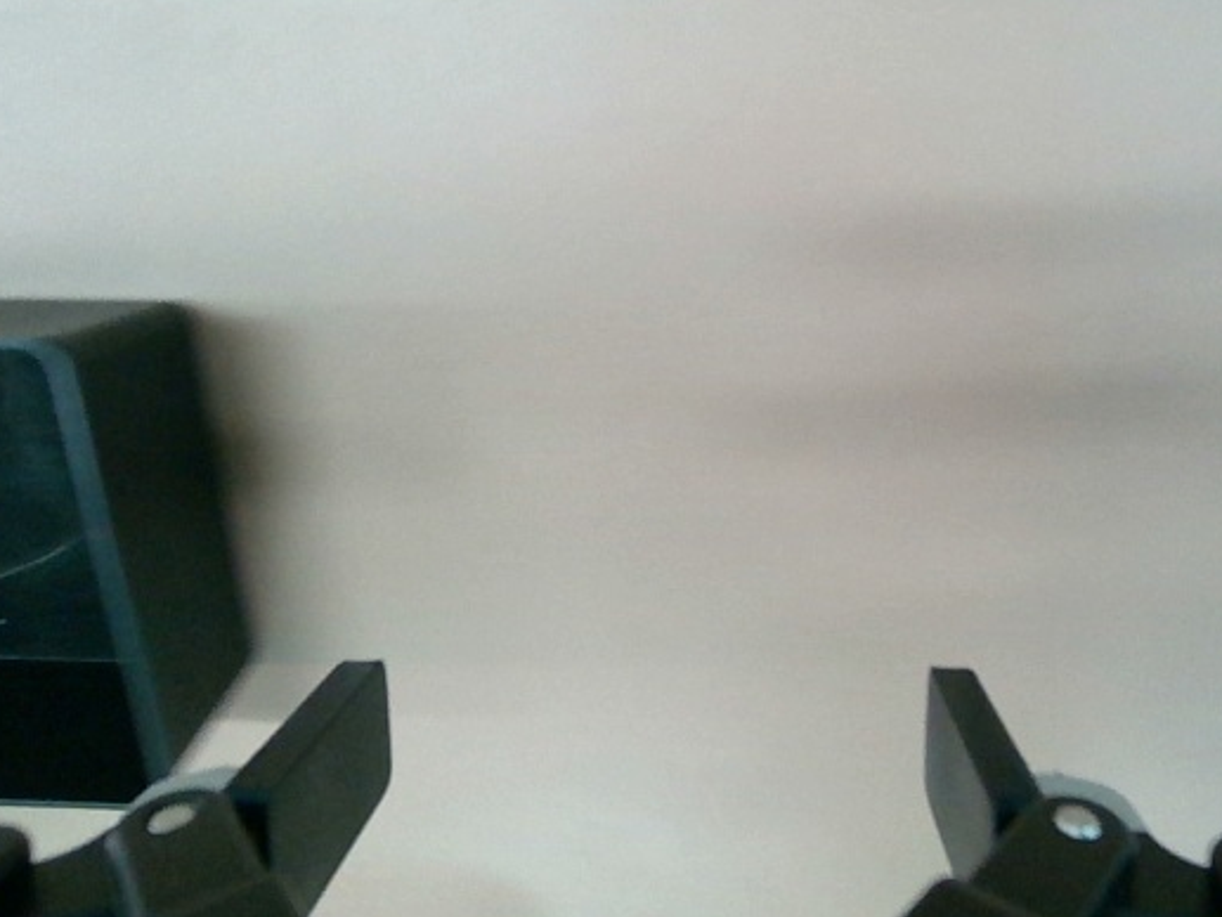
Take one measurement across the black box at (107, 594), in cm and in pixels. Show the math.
True size ~ 25.1 cm
Edge pixels: (107, 303), (107, 802)
Apparent size = 802 - 303 = 499 px
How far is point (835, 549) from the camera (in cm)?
49.8
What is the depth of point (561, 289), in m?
0.462
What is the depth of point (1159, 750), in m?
0.527
